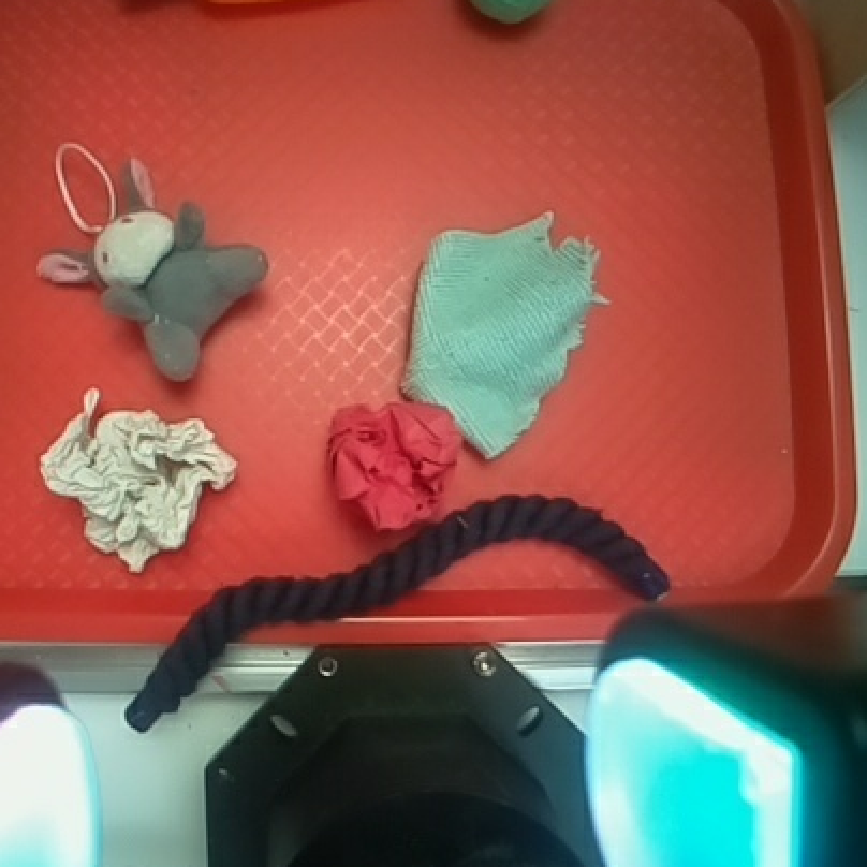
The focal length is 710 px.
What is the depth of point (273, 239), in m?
0.277
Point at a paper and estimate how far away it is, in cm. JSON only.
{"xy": [136, 468], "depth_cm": 26.3}
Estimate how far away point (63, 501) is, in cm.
27.3
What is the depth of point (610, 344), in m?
0.278
